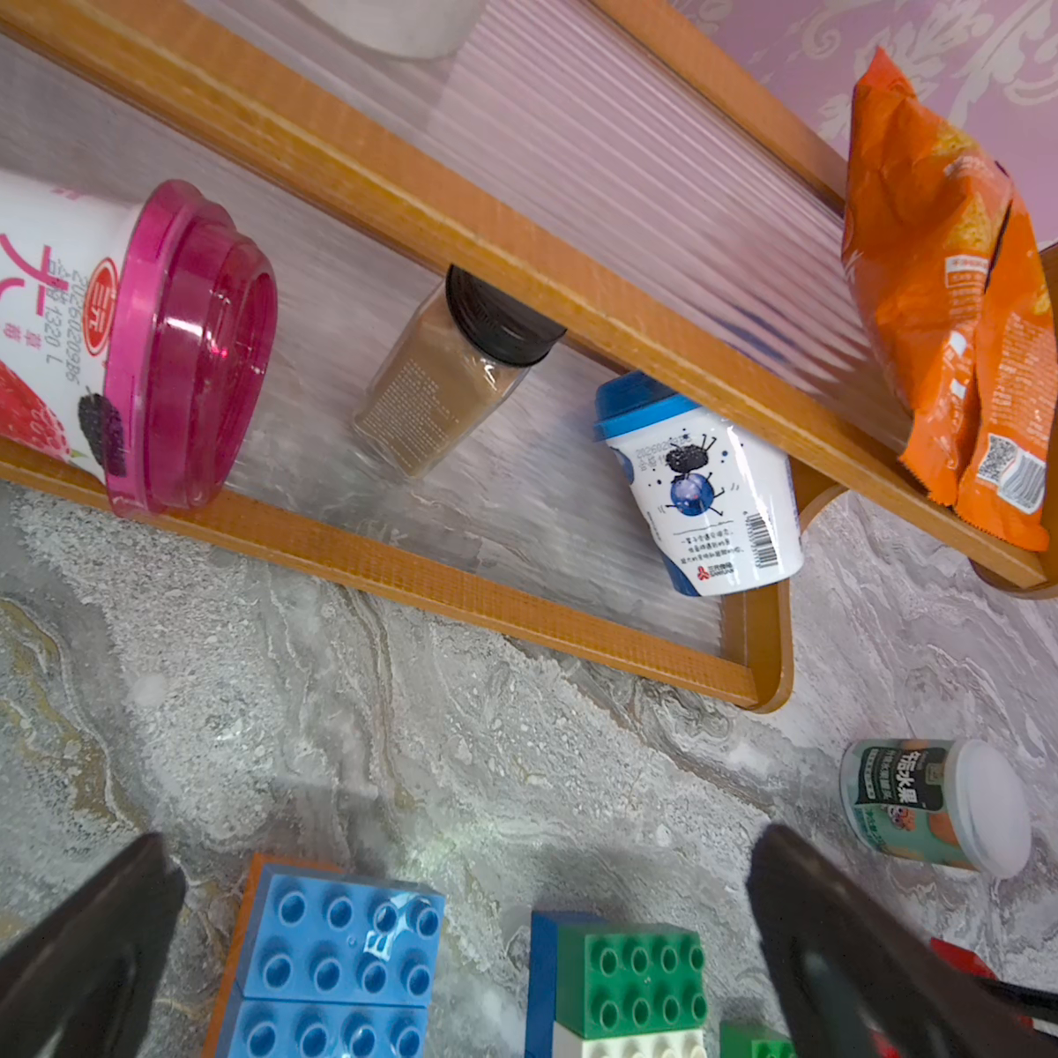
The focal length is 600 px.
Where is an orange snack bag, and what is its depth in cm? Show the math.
Position in the image: (934, 204)
Opposite edges: (881, 49), (1024, 545)
Apparent size = √((1024 − 881)² + (545 − 49)²) = 516 px
True size ≈ 18.4 cm
Depth = focal length × true size / apparent size = 600 × 18.4 / 516 = 21.4 cm
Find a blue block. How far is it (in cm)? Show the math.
Position in the image: (340, 942)
Opposite edges: (247, 929), (436, 957)
Apparent size = √((436 − 247)² + (957 − 929)²) = 191 px
True size ≈ 6.5 cm
Depth = focal length × true size / apparent size = 600 × 6.5 / 191 = 20.4 cm
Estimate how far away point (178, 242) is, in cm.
15.4
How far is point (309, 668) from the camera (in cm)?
25.0
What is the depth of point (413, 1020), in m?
0.199
